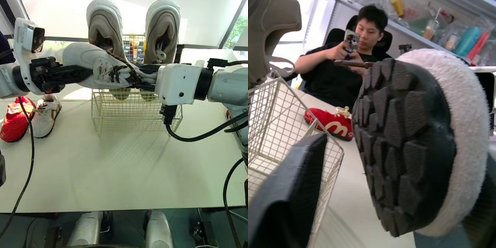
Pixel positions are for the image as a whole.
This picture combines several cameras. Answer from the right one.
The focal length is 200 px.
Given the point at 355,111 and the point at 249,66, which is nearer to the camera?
the point at 355,111

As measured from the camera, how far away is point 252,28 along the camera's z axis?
0.644 ft

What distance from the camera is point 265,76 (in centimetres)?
24.0

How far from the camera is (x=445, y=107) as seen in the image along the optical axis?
0.213ft

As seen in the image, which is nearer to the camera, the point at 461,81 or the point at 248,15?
the point at 461,81

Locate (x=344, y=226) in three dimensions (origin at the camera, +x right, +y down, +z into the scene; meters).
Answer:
(-0.049, 0.181, 0.353)

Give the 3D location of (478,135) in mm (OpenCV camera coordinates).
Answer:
(32, 3, 62)

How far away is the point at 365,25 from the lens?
1191 millimetres

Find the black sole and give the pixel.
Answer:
(410, 139)

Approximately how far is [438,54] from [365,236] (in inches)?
14.26

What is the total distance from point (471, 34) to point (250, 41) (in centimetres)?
159.5

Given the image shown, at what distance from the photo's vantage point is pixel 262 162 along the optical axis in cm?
37.1

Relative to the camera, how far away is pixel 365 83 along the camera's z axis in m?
0.103

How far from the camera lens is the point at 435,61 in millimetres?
71

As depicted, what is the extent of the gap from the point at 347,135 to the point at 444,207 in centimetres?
53.9

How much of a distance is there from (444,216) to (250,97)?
0.847ft

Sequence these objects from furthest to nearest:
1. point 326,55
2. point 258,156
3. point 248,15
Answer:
point 326,55, point 258,156, point 248,15

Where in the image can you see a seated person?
[332,77]

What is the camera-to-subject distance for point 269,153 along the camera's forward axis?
0.384m
